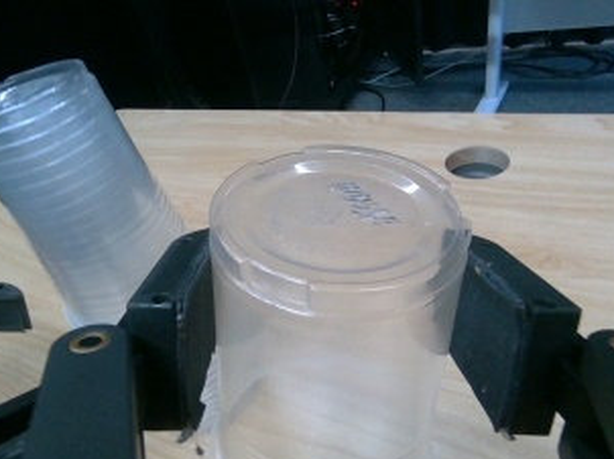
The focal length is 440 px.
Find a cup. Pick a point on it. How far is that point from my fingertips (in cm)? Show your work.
Where the fingertips would meet: at (321, 268), depth ≈ 11.2 cm
Cup: at (338, 236), depth ≈ 8.2 cm
Forward = object depth − fingertip depth = 8.2 − 11.2 = -3.0 cm
Right of the fingertips ≈ 0.1 cm
Down from the fingertips ≈ -0.8 cm
Distance = √(forward² + right² + down²) = √((-3.0)² + 0.1² + (-0.8)²) = 3.1 cm
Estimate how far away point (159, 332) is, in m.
0.071
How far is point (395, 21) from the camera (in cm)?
177.8
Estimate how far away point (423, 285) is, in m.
0.075
